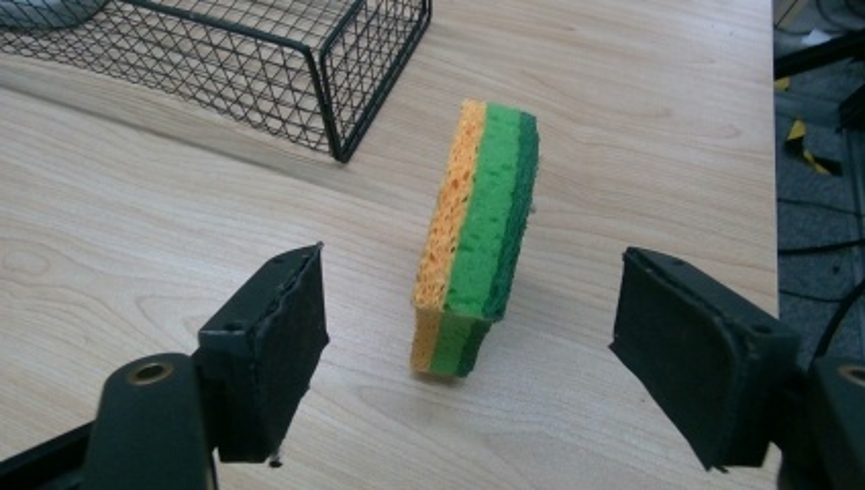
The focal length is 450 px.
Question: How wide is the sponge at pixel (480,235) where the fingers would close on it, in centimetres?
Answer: 2.6 centimetres

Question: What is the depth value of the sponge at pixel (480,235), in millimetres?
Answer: 122 millimetres

